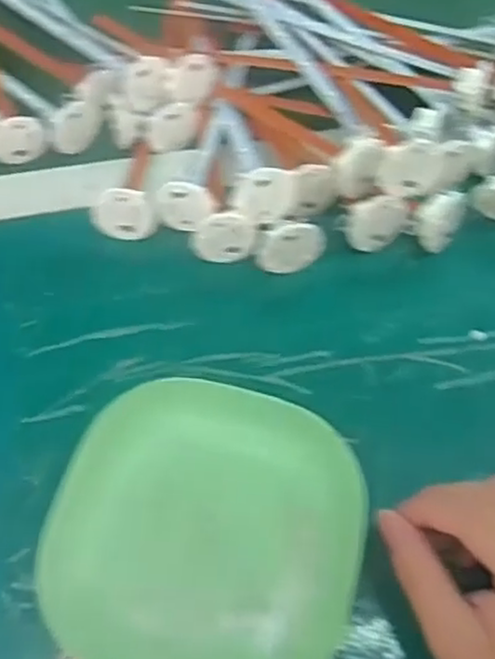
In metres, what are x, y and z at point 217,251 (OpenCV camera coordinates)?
(-0.019, -0.048, 0.440)

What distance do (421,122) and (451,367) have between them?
0.166 m

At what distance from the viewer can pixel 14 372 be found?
425mm

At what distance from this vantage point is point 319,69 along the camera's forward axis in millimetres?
495

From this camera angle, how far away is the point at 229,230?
432 millimetres

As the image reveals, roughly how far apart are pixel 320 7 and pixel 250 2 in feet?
0.195

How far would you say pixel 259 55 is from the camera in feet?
1.694

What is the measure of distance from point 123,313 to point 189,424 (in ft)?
0.327

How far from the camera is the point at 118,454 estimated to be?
1.223 ft

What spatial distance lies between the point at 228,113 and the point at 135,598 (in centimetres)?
31.6

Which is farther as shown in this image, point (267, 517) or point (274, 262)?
point (274, 262)

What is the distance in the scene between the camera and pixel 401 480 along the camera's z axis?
1.319ft

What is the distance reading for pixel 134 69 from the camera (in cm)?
48.1

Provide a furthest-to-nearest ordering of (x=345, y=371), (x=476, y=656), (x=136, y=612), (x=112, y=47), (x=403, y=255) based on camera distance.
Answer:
1. (x=112, y=47)
2. (x=403, y=255)
3. (x=345, y=371)
4. (x=136, y=612)
5. (x=476, y=656)

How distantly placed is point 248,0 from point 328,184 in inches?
7.17

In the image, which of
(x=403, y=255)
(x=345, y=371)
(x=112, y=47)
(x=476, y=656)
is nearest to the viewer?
(x=476, y=656)

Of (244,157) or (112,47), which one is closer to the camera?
(244,157)

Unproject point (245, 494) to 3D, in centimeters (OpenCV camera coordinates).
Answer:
(-0.1, 8.3, 37.0)

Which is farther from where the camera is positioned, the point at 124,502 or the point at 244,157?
the point at 244,157

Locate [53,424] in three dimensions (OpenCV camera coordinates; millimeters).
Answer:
(-109, 53, 406)

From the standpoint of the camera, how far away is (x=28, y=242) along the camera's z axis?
1.493 ft

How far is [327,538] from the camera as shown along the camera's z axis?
0.355m

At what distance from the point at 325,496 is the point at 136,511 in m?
0.094
